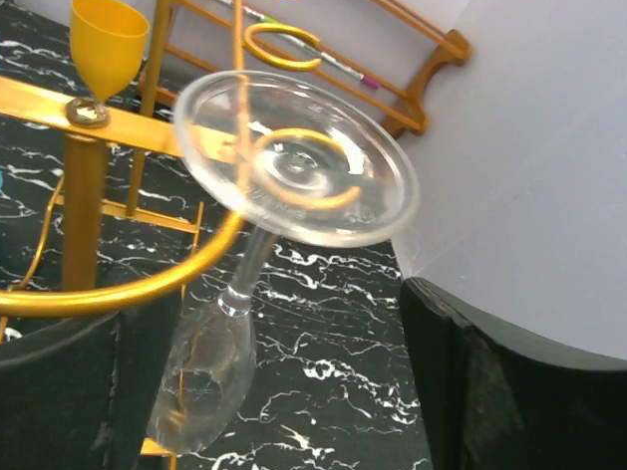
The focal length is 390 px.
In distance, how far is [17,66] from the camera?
55.4cm

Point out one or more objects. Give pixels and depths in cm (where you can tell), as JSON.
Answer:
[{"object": "rack", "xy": [85, 204], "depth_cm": 11.6}, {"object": "glass", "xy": [297, 159]}]

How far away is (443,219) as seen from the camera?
25.61 inches

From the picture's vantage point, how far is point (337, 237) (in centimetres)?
9.4

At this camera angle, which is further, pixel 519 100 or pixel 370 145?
pixel 519 100

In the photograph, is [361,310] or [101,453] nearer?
[101,453]

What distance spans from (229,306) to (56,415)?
92 millimetres

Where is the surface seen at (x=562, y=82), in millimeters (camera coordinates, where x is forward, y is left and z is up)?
(525, -336, 206)

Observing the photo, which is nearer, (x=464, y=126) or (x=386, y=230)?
(x=386, y=230)

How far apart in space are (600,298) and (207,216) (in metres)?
0.481

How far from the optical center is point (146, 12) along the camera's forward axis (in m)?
0.707

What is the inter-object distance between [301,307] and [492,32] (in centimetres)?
56.7

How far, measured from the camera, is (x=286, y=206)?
95 mm

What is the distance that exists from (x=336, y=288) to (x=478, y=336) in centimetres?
49.0

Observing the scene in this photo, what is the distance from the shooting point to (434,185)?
693mm

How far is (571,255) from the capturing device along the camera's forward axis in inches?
17.87

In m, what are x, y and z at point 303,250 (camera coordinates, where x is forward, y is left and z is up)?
(0.592, 0.015, -0.023)

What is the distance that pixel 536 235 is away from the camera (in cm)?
49.9
